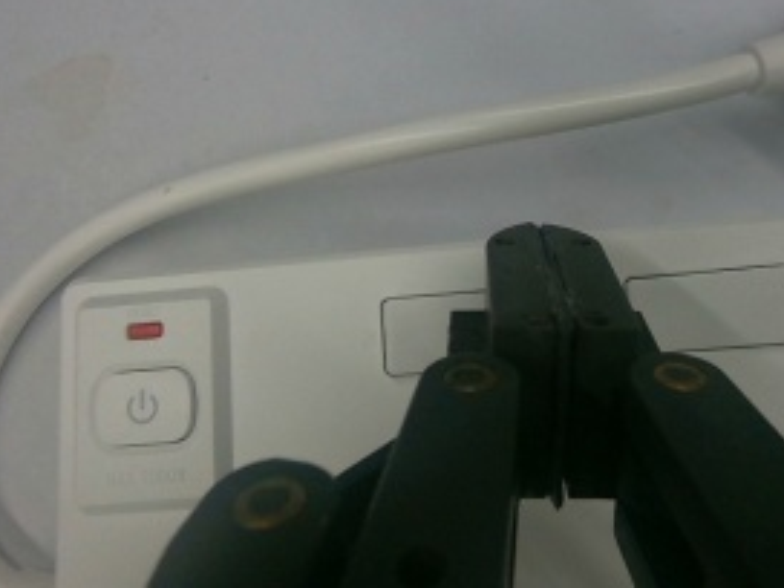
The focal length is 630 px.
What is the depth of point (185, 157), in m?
0.148
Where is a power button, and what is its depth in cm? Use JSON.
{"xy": [142, 396], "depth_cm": 11.3}
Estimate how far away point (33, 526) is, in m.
0.137
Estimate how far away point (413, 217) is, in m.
0.142
